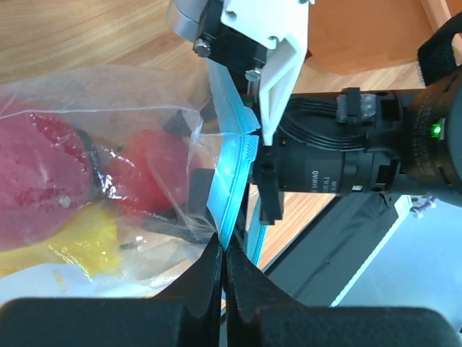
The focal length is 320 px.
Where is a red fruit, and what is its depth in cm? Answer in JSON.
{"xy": [25, 178], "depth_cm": 23.3}
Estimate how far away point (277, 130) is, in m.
0.16
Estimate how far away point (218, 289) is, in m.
0.09
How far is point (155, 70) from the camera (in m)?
0.29
